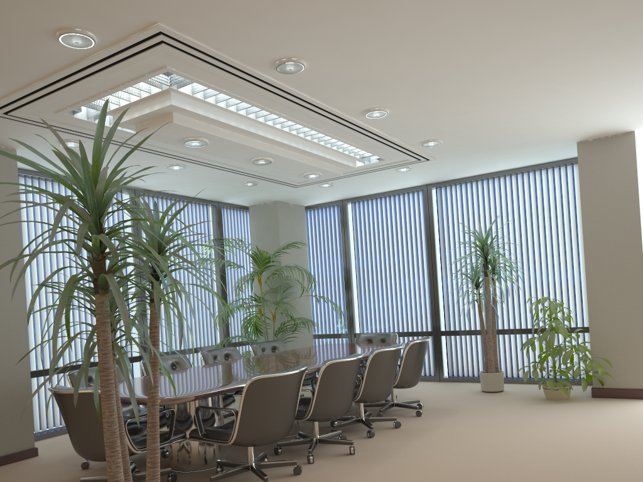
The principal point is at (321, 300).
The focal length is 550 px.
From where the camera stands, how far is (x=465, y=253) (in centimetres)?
837

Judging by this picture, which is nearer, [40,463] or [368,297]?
[40,463]

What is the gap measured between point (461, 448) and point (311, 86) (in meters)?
3.25

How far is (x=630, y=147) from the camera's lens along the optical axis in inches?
247

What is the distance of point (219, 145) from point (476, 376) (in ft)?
17.3

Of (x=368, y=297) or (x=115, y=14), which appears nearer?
(x=115, y=14)

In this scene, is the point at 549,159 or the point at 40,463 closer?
the point at 40,463

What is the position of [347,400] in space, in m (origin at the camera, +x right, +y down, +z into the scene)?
(0.23, 0.88, 4.81)

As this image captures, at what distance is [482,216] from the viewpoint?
816 centimetres

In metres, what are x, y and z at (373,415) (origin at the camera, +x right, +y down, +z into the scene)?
(0.60, 1.33, 6.37)

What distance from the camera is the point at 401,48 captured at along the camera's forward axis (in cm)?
381

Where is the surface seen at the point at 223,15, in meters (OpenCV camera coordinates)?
(-0.57, -1.66, 3.23)

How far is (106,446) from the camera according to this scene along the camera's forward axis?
1.91 metres

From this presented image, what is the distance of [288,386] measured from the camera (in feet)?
13.3

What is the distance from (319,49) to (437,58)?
2.94 feet

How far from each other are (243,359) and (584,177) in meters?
4.52

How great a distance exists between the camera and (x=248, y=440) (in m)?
3.96

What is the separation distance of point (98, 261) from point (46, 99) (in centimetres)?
307

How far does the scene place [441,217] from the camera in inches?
337

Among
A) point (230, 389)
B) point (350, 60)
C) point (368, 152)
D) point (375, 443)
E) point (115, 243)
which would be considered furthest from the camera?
point (115, 243)

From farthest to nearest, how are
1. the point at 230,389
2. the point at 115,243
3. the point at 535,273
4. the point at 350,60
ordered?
the point at 535,273 → the point at 115,243 → the point at 230,389 → the point at 350,60

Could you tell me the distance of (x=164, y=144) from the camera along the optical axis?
18.5 feet

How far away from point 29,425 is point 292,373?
3.09 metres
